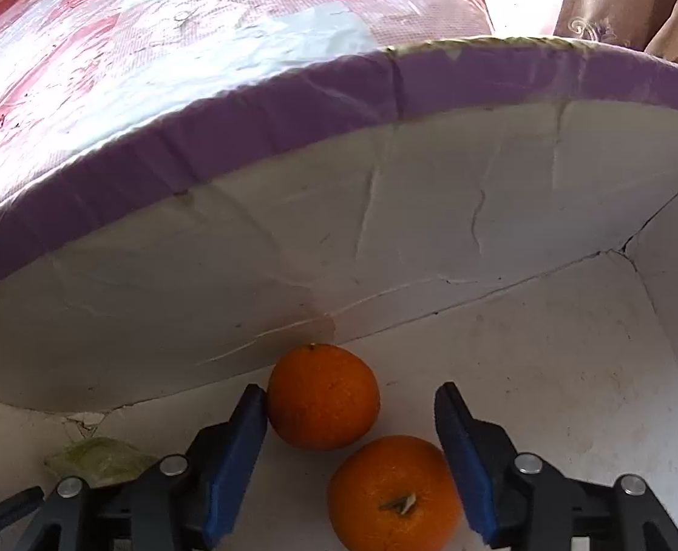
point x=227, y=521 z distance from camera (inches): 2.7
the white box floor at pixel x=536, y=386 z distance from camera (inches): 5.1
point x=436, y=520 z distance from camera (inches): 3.5
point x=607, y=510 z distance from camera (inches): 2.1
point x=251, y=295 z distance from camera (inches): 3.3
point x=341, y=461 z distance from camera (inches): 4.8
